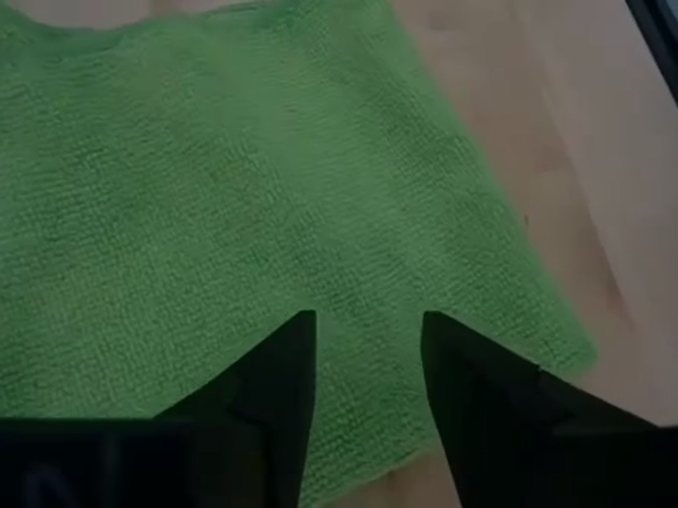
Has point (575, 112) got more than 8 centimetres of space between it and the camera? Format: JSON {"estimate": true}
